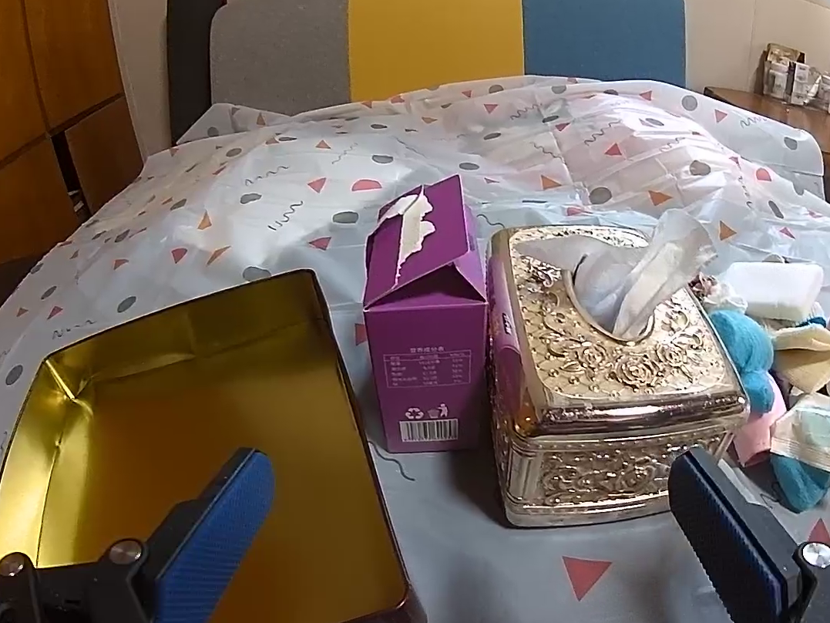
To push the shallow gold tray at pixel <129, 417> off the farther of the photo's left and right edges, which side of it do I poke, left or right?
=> Left
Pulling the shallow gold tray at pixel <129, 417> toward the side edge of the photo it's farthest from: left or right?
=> Right
